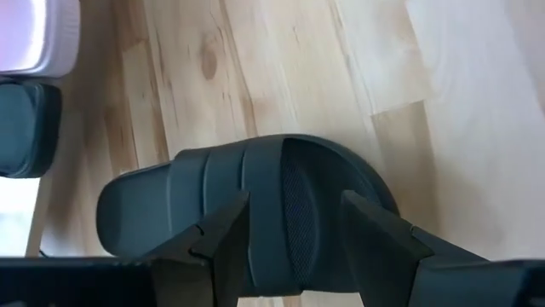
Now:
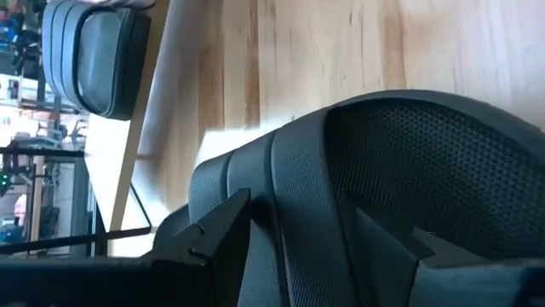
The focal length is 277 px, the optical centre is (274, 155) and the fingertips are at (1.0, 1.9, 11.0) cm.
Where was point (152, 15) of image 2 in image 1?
[59, 86]
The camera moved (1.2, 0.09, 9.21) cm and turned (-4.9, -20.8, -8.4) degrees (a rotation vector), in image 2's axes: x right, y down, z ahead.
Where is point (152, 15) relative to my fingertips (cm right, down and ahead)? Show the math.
In image 1: (59, 86)
Lens distortion: small
Corrected for the turn = (59, 86) rotated by (4.9, 20.8, 8.4) degrees = (197, 55)
Parallax in x = 197 − 152 = 45 px
Pixels from centre = 197 − 274 = -77 px
Depth = (focal length × move right − pixels from centre × move ahead) / parallax = (277 × 1.2 − (-77) × 9.21) / 45 = (332.4 − (-709.17)) / 45 = 1041.57 / 45 = 23.1 cm
Right of the camera ≈ -10.3 cm
Down from the camera ≈ -11.8 cm
From the fingertips = (right, down, depth) − fingertips = (-10.3, -11.8, 23.1) − (1.0, 1.9, 11.0) = (-11.3, -13.7, 12.1) cm
Between the fingers? no
